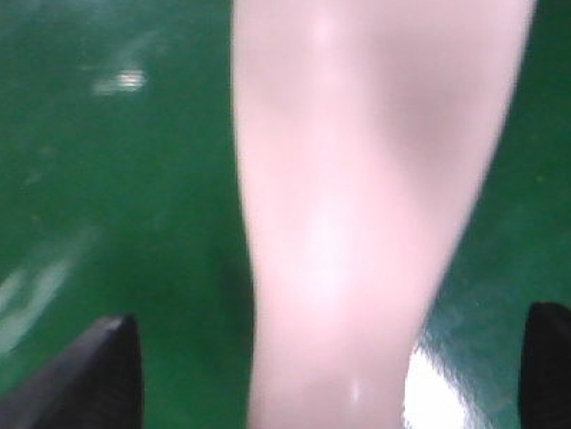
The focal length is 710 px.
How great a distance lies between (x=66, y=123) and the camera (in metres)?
0.16

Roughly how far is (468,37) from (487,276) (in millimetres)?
86

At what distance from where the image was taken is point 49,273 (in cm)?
17.2

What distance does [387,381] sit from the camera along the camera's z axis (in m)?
0.11

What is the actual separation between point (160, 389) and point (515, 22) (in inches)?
5.08

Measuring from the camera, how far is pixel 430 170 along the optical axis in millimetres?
107

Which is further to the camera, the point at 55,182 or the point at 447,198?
the point at 55,182

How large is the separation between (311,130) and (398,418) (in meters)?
0.05

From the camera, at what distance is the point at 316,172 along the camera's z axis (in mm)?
104

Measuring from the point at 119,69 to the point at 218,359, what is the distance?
0.253 ft

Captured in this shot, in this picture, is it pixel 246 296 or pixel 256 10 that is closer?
pixel 256 10

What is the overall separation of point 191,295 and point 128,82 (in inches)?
2.14

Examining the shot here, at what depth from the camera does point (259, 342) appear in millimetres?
113

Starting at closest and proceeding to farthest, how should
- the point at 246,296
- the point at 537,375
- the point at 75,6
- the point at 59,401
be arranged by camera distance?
the point at 59,401, the point at 537,375, the point at 75,6, the point at 246,296

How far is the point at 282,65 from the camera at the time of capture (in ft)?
0.34

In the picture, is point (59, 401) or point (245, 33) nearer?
point (59, 401)

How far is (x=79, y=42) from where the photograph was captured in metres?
0.15

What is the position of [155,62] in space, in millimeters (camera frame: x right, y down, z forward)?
(-28, -33, 150)

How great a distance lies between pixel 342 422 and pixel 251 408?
0.02m

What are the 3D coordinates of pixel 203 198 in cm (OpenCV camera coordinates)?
(-1.9, -0.4, 16.4)

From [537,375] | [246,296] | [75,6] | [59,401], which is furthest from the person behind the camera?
[246,296]

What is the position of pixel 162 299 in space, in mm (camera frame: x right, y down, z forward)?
(-30, 21, 175)

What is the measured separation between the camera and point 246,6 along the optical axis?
0.11m
